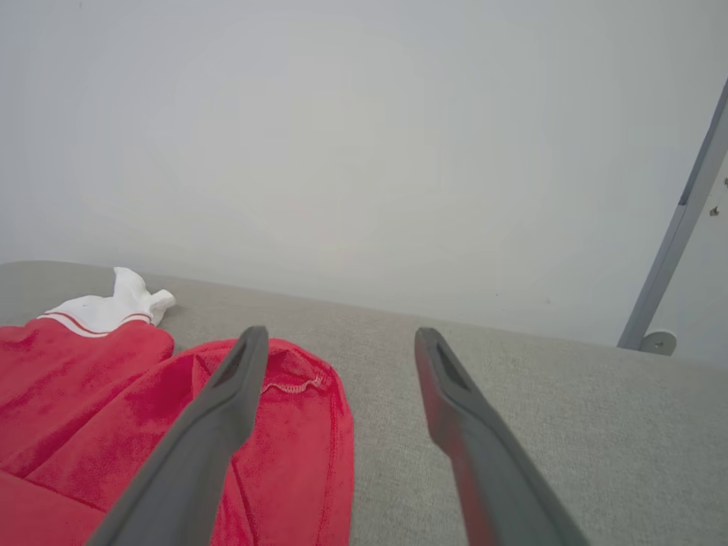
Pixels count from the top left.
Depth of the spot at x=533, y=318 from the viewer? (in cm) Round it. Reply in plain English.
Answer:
The spot at x=533, y=318 lies at roughly 55 centimetres from the camera.
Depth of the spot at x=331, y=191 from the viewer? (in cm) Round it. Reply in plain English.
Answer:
The spot at x=331, y=191 lies at roughly 52 centimetres from the camera.
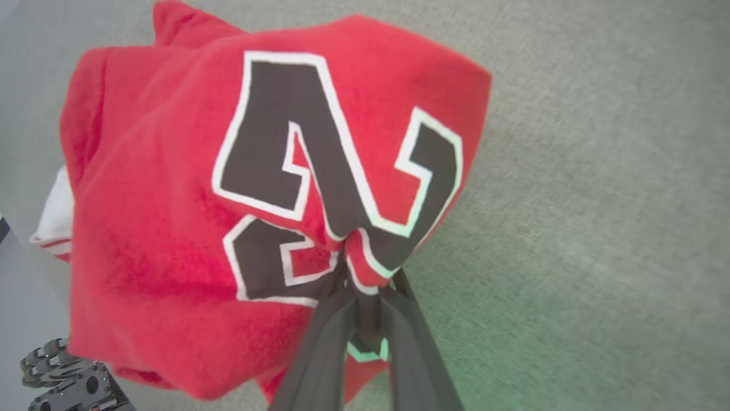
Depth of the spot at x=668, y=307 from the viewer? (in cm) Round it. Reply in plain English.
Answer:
The spot at x=668, y=307 lies at roughly 10 centimetres from the camera.
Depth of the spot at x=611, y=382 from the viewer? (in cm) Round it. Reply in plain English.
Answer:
The spot at x=611, y=382 lies at roughly 10 centimetres from the camera.
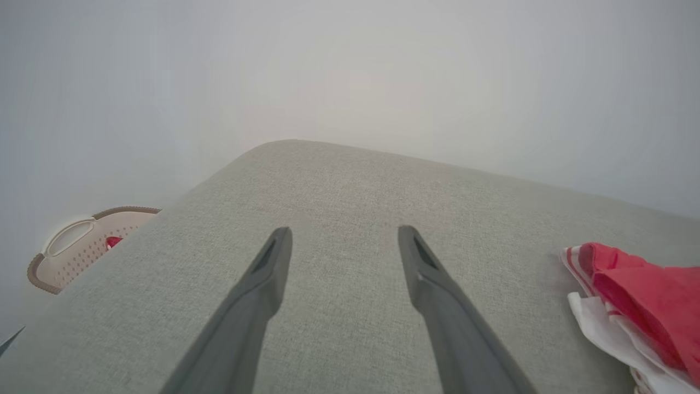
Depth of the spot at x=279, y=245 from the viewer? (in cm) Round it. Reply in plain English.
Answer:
The spot at x=279, y=245 lies at roughly 9 centimetres from the camera.
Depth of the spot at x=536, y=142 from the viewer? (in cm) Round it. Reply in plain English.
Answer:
The spot at x=536, y=142 lies at roughly 57 centimetres from the camera.
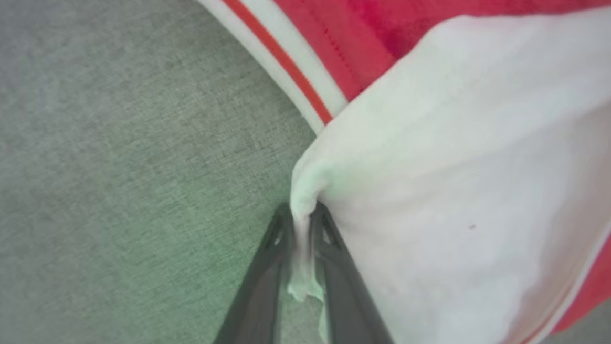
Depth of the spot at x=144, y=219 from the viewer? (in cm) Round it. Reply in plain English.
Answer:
The spot at x=144, y=219 lies at roughly 10 centimetres from the camera.
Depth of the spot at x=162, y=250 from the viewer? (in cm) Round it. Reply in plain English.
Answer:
The spot at x=162, y=250 lies at roughly 10 centimetres from the camera.
